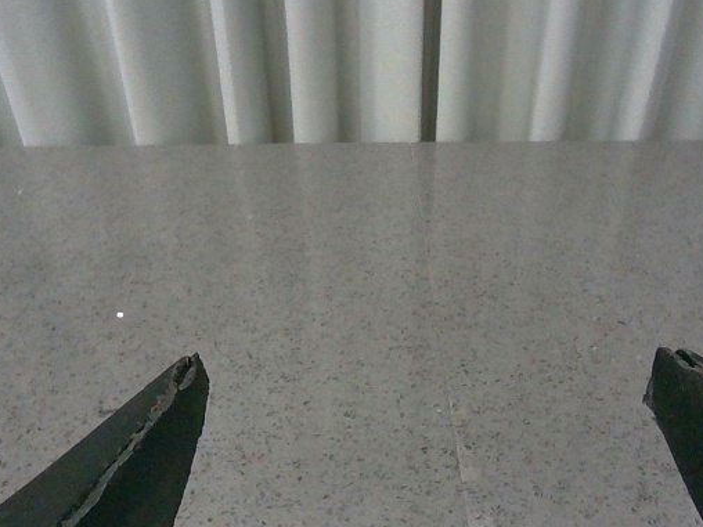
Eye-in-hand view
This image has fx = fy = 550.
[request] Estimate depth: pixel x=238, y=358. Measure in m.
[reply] The camera is 0.347 m from pixel x=238, y=358.
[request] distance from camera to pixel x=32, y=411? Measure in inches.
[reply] The depth is 12.4 in.
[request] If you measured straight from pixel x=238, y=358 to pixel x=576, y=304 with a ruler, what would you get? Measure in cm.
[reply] I get 23.4 cm.
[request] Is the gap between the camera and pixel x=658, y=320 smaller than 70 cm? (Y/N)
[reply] Y.
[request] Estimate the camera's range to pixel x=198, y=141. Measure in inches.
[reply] Pixel x=198, y=141 sits about 28.9 in away.
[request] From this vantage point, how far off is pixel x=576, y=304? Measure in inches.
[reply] Depth: 15.2 in.
